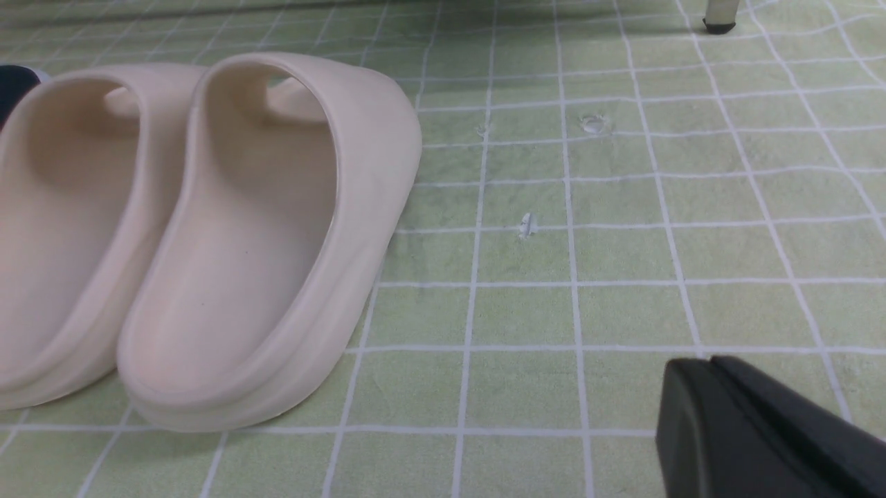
(1) What's the range from the camera to the beige slide at (302, 154)?
Solution: 0.372 m
(2) Jaw opening for the beige slide at (302, 154)?
Solution: 0.102 m
(3) How much length does the beige slide at (302, 154) have?
Solution: 0.193 m
